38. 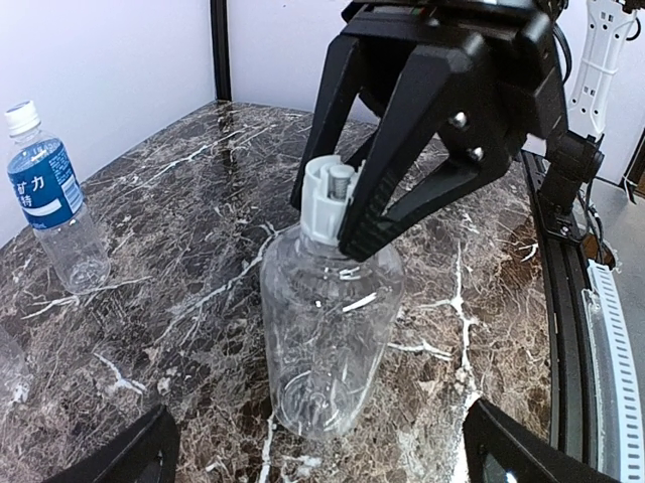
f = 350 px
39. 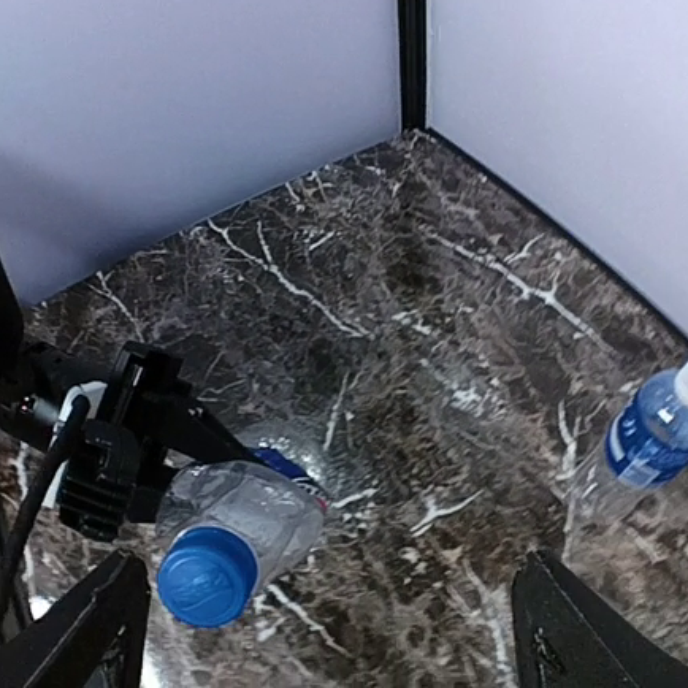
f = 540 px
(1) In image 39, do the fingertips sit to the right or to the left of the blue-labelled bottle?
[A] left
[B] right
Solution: [A] left
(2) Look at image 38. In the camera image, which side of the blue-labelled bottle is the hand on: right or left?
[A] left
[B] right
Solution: [B] right
